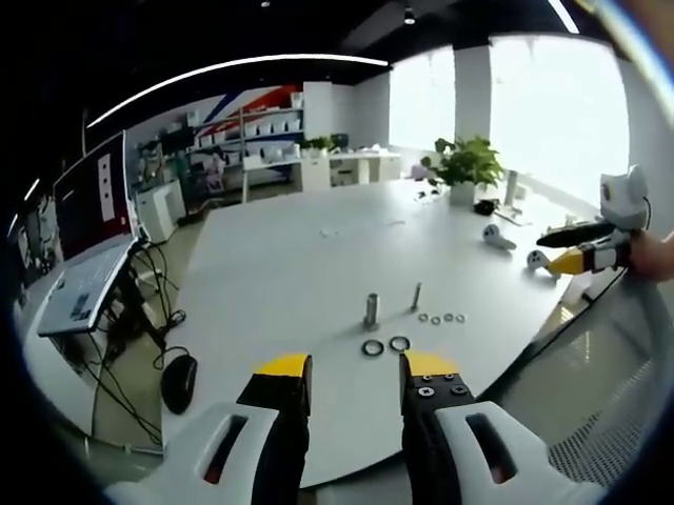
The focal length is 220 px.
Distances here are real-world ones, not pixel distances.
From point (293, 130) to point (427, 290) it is 5264 millimetres.
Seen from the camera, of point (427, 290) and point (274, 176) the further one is point (274, 176).
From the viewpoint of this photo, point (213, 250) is 616 millimetres away.
